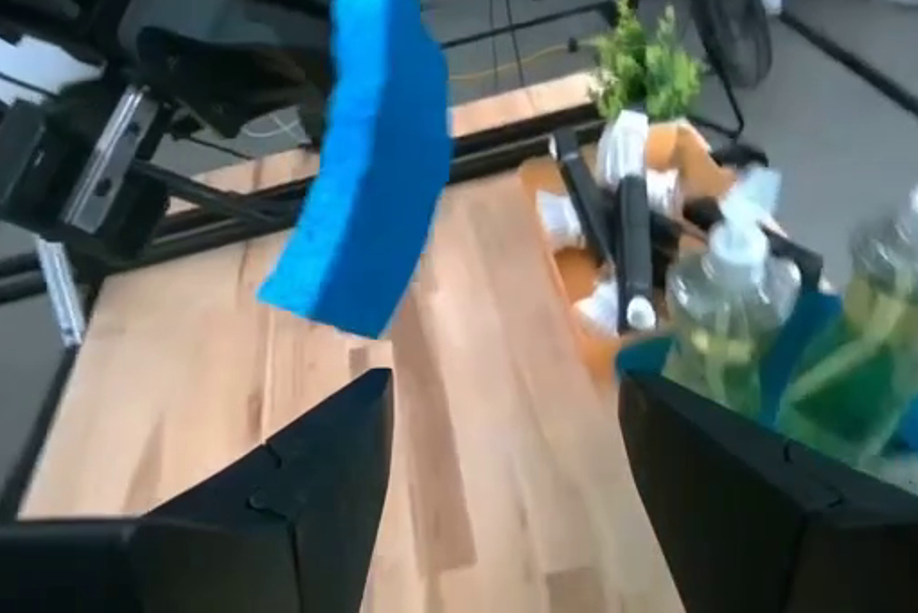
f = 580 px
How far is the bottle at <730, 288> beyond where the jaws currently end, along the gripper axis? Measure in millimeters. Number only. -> 176
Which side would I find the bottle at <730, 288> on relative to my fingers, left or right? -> right
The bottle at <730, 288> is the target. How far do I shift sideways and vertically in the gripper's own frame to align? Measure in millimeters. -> right by 123, down by 45
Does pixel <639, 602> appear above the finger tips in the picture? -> no
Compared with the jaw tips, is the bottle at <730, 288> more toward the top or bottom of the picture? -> top
